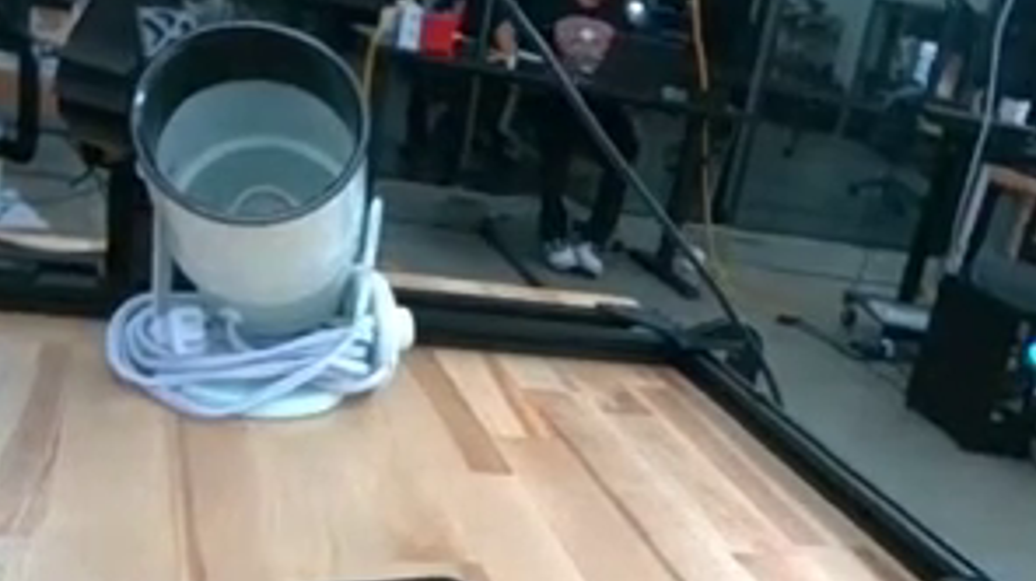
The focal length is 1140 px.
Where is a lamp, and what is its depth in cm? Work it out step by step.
Position in the image: (285, 337)
Edge pixels: (260, 26), (260, 414)
Size in pixels = 414 - 26 = 388 px
True size ≈ 19.9 cm
Distance from the camera = focal length * true size / size in pixels = 1140 * 19.9 / 388 = 58.5 cm
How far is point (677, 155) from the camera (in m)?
4.208
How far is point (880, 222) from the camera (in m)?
4.427
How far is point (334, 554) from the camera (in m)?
0.487
